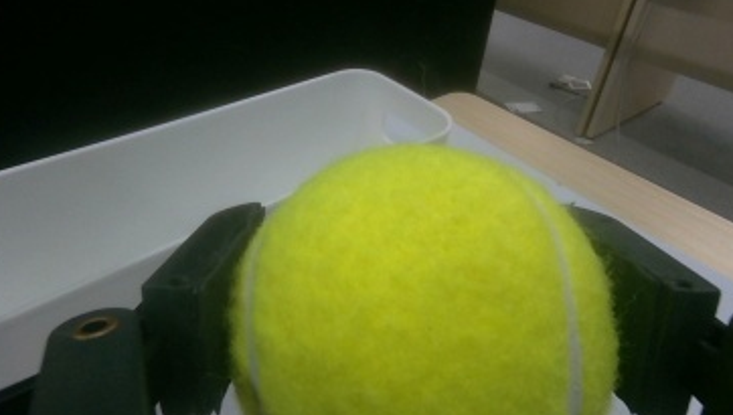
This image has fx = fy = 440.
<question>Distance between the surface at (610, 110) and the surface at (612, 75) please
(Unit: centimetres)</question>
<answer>~17.0 centimetres</answer>
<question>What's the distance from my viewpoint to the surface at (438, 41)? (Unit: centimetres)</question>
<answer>~118.2 centimetres</answer>
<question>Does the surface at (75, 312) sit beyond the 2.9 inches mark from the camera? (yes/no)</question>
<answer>Yes</answer>
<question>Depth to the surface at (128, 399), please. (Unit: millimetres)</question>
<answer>~44 millimetres</answer>
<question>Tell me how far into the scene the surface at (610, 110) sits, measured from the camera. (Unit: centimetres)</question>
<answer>~158.3 centimetres</answer>
